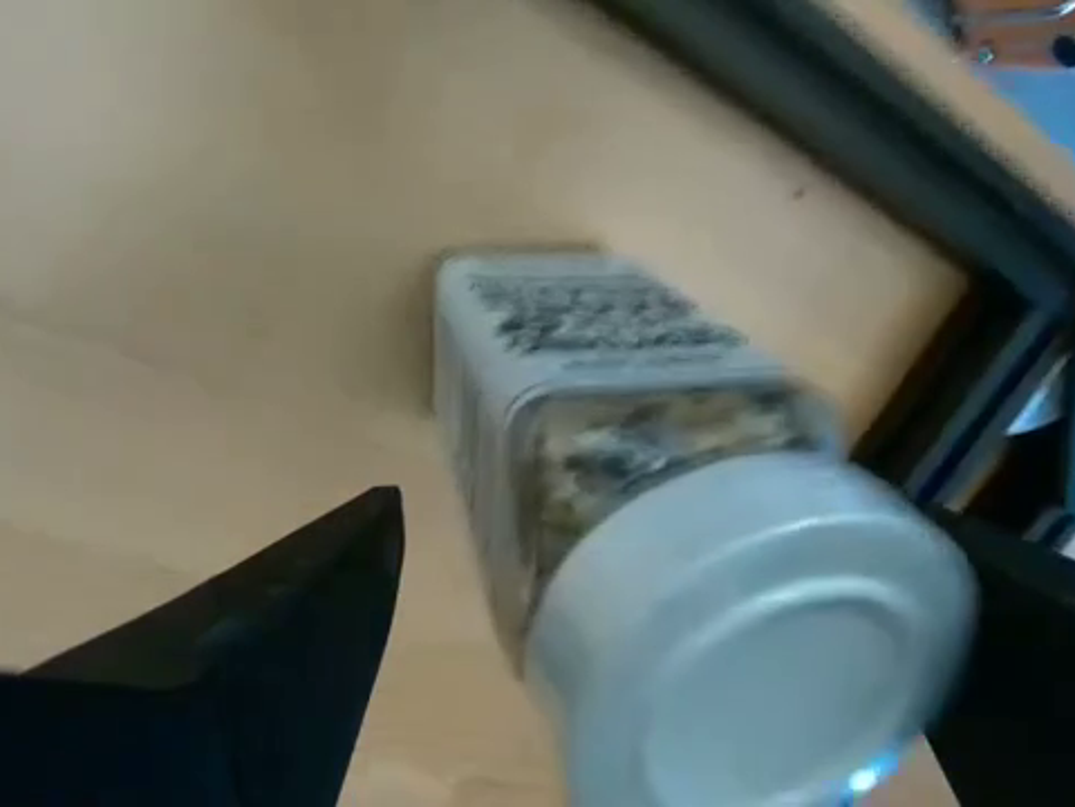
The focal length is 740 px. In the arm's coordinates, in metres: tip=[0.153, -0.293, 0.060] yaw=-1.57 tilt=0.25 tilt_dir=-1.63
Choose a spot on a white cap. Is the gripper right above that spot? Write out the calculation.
White cap: at (751, 631)
Going straight down, the gripper lands at: (621, 530)
Offset right in the picture: about 0.000 m
Offset up in the picture: about 0.011 m, ignoring height (the point only appears below the landing spot because of the viewpoint)
Picture right, in the arm's axes = (cos(yaw), sin(yaw)) = (cos(-1.57), sin(-1.57)) = (0.001, -1.000)
Picture up, in the arm's axes = (-sin(yaw), cos(yaw)) = (1.000, 0.001)
Move = offset right * picture right + offset up * picture up = 0.000 * (0.001, -1.000) + 0.011 * (1.000, 0.001) = (0.011, 0.000) m
Goal = tip + move = (0.153, -0.293) + (0.011, 0.000) = (0.164, -0.293) m
Length of the move = sqrt(0.011^2 + 0.000^2) = 0.011 m
Lined up (within 0.02 m)? 0.011 < 0.02, so yes
